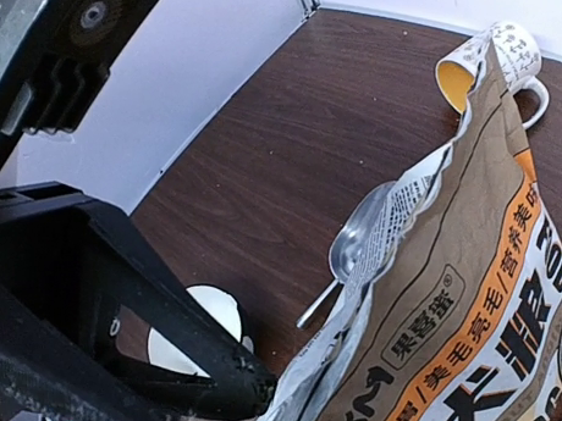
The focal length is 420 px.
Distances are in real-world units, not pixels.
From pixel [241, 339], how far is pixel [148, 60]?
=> 0.441 metres.
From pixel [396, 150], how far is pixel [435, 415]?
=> 0.398 metres.
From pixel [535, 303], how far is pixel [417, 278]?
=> 0.086 metres.
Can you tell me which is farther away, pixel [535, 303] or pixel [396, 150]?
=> Pixel [396, 150].
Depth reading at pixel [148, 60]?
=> 0.585 metres.
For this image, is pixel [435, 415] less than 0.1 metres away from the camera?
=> No.
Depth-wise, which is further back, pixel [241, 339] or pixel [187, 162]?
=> Pixel [187, 162].
